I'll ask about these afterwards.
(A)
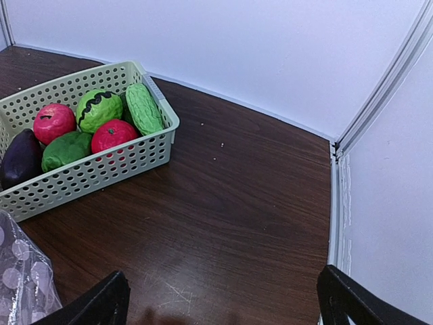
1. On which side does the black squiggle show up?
left
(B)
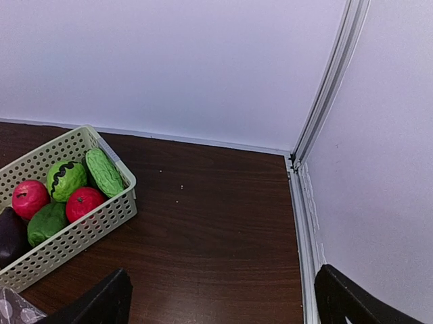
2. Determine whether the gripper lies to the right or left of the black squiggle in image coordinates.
right
